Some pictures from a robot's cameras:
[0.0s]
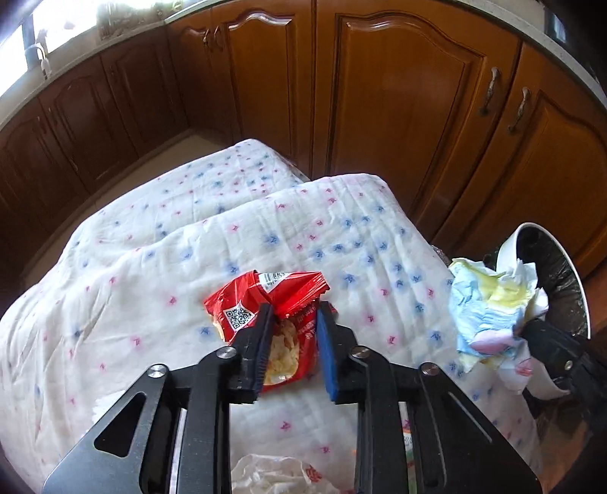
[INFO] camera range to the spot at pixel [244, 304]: 12.1 cm
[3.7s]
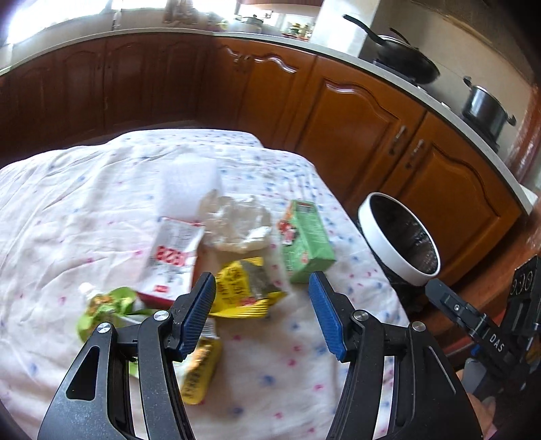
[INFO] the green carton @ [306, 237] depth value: 20.7 cm
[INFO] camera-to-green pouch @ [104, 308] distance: 12.0 cm
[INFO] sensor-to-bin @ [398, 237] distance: 40.5 cm
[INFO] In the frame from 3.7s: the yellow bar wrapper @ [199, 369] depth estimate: 11.3 cm
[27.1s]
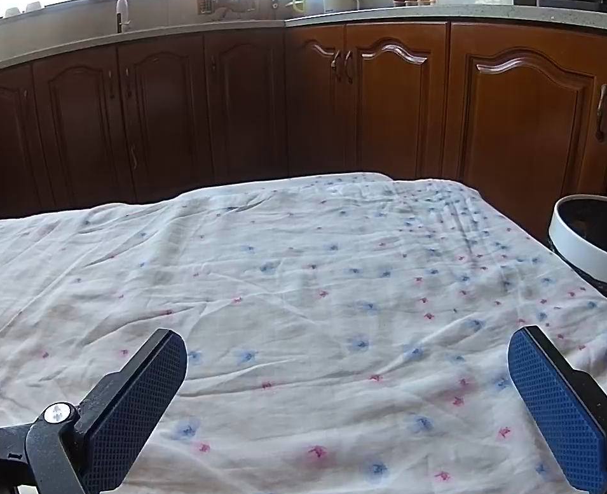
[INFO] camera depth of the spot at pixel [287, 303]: 31.3 cm
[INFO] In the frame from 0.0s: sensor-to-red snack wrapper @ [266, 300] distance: 11.9 cm
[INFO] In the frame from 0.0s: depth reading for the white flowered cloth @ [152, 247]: 18.3 cm
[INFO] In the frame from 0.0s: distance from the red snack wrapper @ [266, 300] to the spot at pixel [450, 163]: 52.8 cm
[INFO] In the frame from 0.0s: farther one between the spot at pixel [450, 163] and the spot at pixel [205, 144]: The spot at pixel [205, 144]
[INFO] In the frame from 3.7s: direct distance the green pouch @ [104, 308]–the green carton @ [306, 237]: 19.7 cm
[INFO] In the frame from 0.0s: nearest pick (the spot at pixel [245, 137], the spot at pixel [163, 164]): The spot at pixel [245, 137]
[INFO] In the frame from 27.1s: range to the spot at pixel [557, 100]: 63.1 cm
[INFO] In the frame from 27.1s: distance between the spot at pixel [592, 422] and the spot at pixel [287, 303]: 26.4 cm
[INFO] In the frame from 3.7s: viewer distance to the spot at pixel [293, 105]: 78.3 cm
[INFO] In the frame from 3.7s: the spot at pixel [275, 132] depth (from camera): 91.9 cm
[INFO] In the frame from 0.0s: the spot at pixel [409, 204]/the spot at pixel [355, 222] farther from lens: The spot at pixel [409, 204]
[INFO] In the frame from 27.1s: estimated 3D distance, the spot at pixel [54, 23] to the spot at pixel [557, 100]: 212.6 cm
